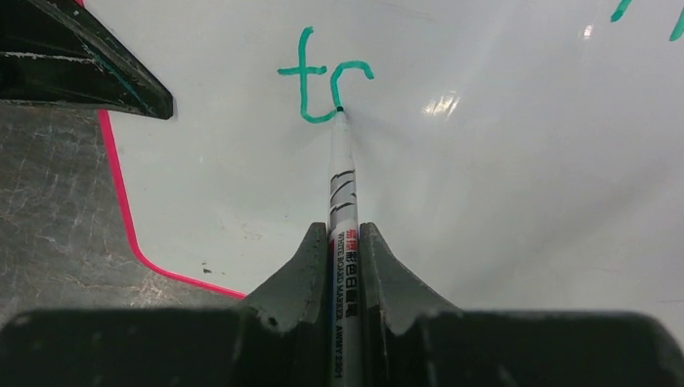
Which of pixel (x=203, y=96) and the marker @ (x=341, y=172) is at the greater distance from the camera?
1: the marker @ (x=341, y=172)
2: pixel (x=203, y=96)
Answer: 2
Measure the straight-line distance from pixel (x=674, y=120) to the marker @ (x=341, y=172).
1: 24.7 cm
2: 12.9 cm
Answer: 2
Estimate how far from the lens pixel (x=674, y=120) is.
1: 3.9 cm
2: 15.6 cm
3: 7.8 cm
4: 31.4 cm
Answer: 2
